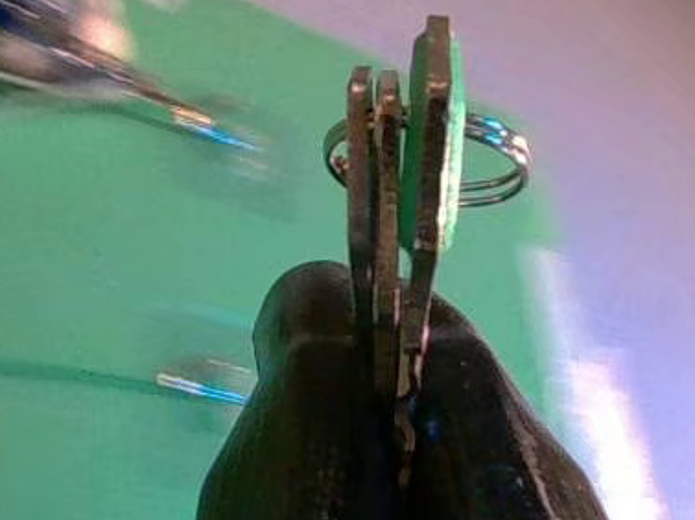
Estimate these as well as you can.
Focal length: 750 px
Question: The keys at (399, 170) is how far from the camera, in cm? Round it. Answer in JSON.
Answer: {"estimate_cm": 7}

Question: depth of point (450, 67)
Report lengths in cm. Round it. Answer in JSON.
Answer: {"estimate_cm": 7}

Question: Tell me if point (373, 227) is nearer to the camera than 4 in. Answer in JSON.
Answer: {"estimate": true}

